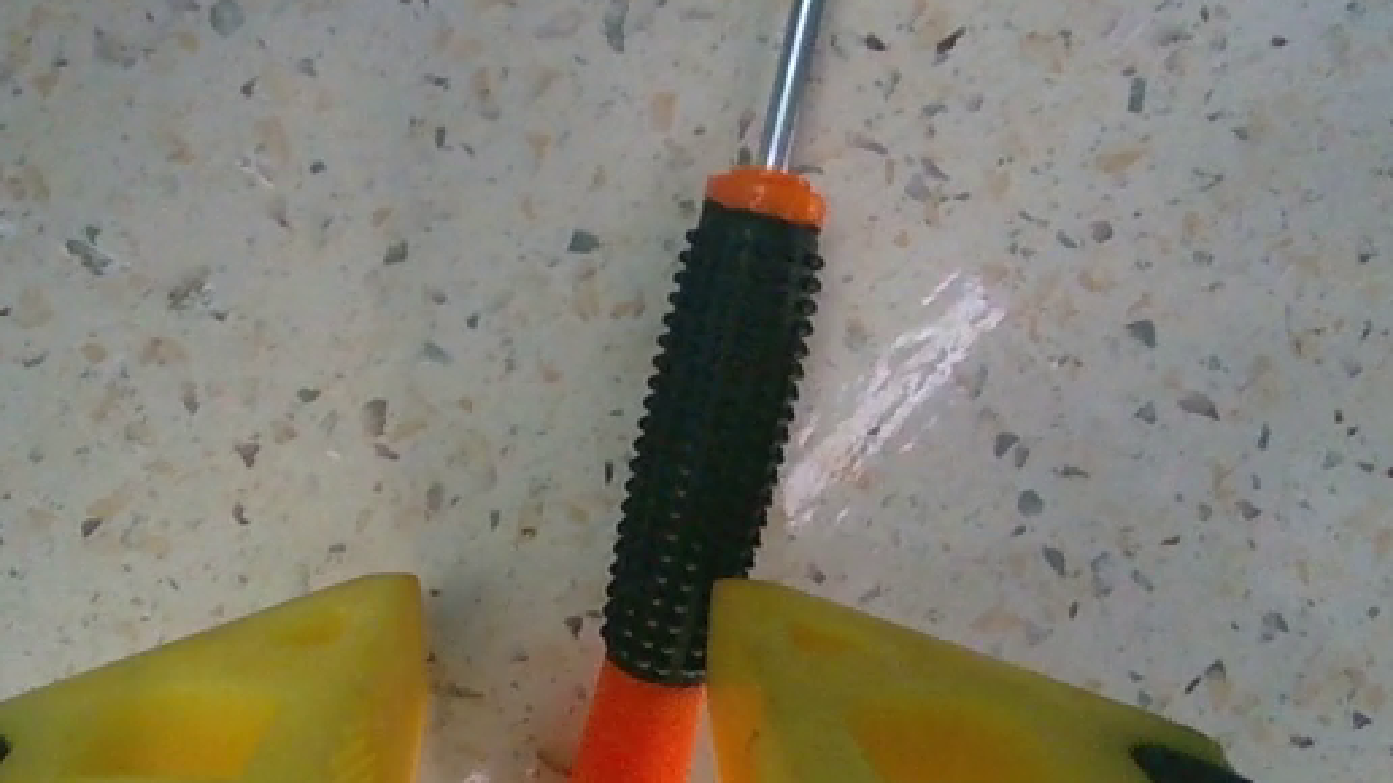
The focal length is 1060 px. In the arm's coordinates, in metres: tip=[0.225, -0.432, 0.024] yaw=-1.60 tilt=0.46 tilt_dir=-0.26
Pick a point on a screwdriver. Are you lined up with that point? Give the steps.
Screwdriver: pixel (727, 371)
Going straight down, the gripper lands at: (554, 595)
Gap right in the image ≈ 0.014 m
Gap up in the image ≈ 0.023 m
Image right, in the arm's axes = (cos(yaw), sin(yaw)) = (cos(-1.60), sin(-1.60)) = (-0.029, -1.000)
Image up, in the arm's axes = (-sin(yaw), cos(yaw)) = (1.000, -0.029)
Move = gap right × image right + gap up × image up = 0.014 × (-0.029, -1.000) + 0.023 × (1.000, -0.029) = (0.023, -0.015) m
Goal = tip + move = (0.225, -0.432) + (0.023, -0.015) = (0.248, -0.447) m
Distance to move = √(0.023² + (-0.015)²) = 0.027 m
Lined up (within 0.02 m)? 0.027 ≥ 0.02, so no
